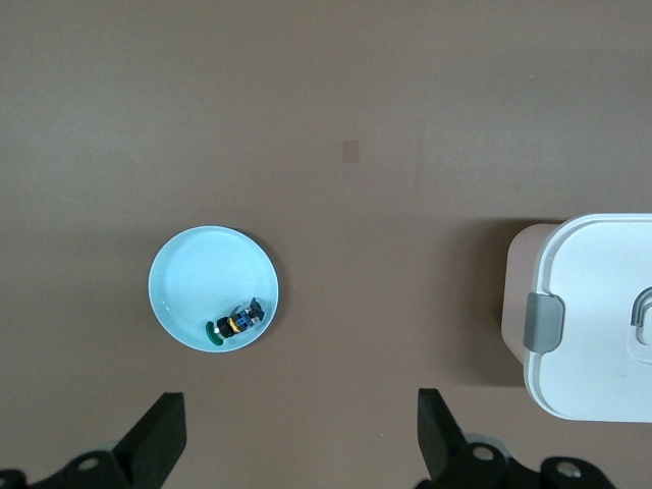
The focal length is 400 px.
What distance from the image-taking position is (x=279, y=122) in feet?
1.753

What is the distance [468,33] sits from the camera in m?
0.516

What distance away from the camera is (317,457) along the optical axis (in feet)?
2.020

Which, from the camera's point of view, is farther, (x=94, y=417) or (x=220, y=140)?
(x=94, y=417)

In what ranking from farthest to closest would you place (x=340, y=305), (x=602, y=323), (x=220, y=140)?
(x=340, y=305) → (x=220, y=140) → (x=602, y=323)

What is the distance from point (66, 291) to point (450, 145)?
58.8 cm

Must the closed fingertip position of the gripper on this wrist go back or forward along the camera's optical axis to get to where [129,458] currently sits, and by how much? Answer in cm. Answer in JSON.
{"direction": "back", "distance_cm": 5.3}

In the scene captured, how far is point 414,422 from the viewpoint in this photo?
604mm

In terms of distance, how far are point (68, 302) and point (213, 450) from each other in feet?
1.030

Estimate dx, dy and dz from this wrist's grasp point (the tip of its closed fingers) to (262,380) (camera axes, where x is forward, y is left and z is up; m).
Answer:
(0.430, 0.091, -0.136)

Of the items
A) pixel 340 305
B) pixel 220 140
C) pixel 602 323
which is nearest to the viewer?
pixel 602 323

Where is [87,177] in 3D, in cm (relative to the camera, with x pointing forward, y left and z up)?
(54.6, 33.7, 9.9)

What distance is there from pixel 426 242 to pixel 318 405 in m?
0.295

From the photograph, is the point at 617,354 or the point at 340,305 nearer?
the point at 617,354

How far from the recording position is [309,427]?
60.7 centimetres

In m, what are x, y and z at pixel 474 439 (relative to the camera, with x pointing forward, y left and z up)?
(0.605, -0.224, -0.295)

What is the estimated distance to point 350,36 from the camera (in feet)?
1.697

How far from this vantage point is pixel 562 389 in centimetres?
44.1

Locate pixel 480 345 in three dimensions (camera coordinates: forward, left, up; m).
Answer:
(0.586, -0.225, -0.145)

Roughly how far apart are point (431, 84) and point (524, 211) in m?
0.219

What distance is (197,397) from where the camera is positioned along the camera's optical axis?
0.599 m

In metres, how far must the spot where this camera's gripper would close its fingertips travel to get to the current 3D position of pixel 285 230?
0.406

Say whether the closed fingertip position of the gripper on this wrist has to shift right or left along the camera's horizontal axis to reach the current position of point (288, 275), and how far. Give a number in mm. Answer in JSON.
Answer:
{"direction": "left", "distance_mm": 48}

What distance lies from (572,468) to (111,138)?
60.4 centimetres

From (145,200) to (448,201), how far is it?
42.5 cm

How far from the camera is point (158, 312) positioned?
21.82 inches
